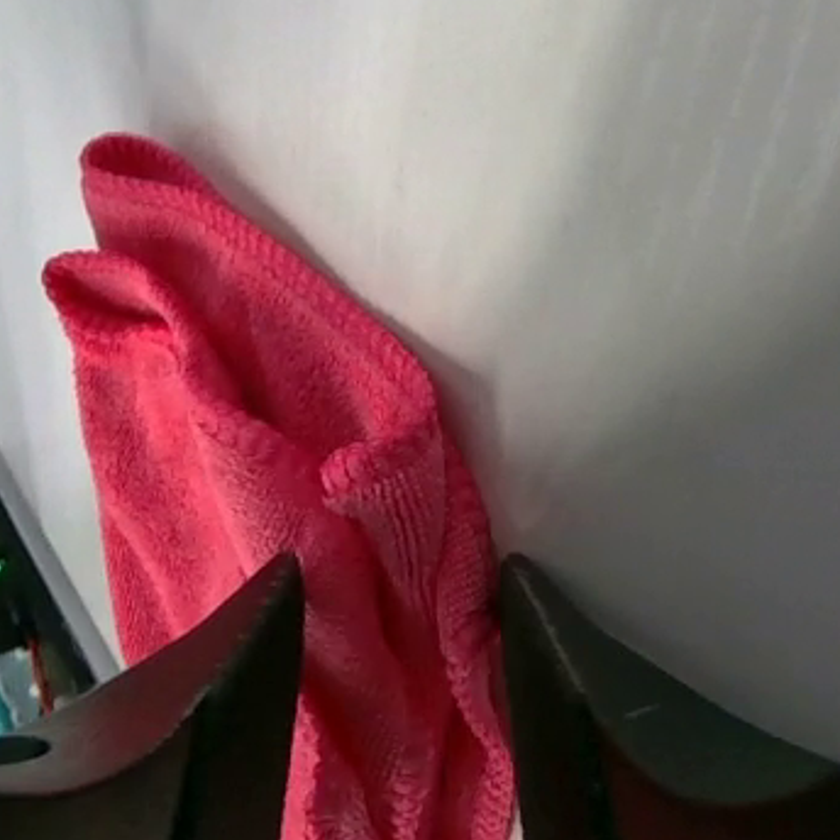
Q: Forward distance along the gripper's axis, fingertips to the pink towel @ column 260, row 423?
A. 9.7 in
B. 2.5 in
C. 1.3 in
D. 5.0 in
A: C.
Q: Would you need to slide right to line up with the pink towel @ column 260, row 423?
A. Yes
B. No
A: B.
